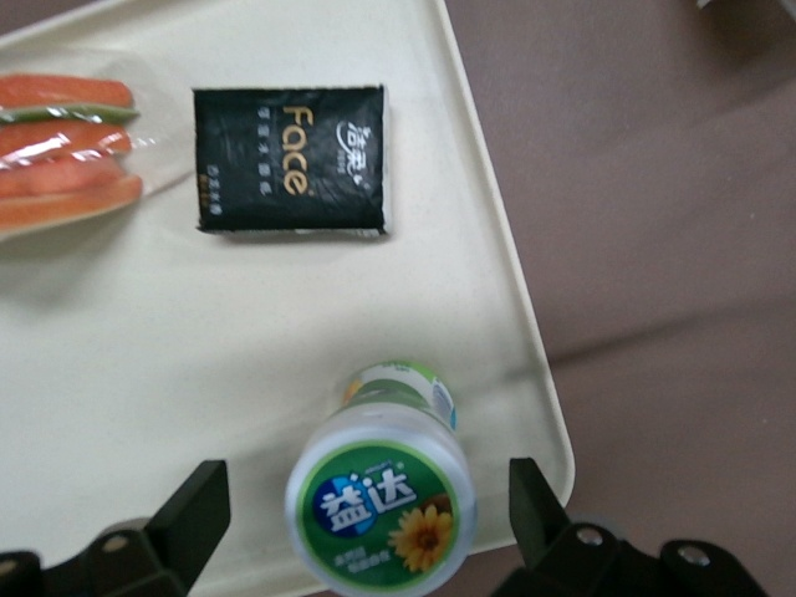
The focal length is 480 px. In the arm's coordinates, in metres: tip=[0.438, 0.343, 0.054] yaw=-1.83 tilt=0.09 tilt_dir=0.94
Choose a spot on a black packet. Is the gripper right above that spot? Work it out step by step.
Black packet: at (291, 158)
Going straight down, the gripper lands at: (373, 463)
Gap right in the picture ≈ -0.033 m
Gap up in the picture ≈ 0.103 m
Picture right, in the arm's axes = (cos(yaw), sin(yaw)) = (cos(-1.83), sin(-1.83)) = (-0.256, -0.967)
Picture up, in the arm's axes = (-sin(yaw), cos(yaw)) = (0.967, -0.256)
Move = gap right × picture right + gap up × picture up = -0.033 × (-0.256, -0.967) + 0.103 × (0.967, -0.256) = (0.108, 0.006) m
New position = tip + move = (0.438, 0.343) + (0.108, 0.006) = (0.546, 0.349) m
Length of the move = √(0.108² + 0.006²) = 0.108 m
Lined up (within 0.02 m)? 0.108 ≥ 0.02, so no
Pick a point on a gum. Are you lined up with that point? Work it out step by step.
Gum: at (382, 496)
Going straight down, the gripper lands at: (373, 463)
Gap right in the picture ≈ 0.006 m
Gap up in the picture ≈ 0.002 m
Picture right, in the arm's axes = (cos(yaw), sin(yaw)) = (cos(-1.83), sin(-1.83)) = (-0.256, -0.967)
Picture up, in the arm's axes = (-sin(yaw), cos(yaw)) = (0.967, -0.256)
Move = gap right × picture right + gap up × picture up = 0.006 × (-0.256, -0.967) + 0.002 × (0.967, -0.256) = (0.000, -0.006) m
New position = tip + move = (0.438, 0.343) + (0.000, -0.006) = (0.438, 0.337) m
Length of the move = √(0.000² + (-0.006)²) = 0.006 m
Lined up (within 0.02 m)? 0.006 < 0.02, so yes
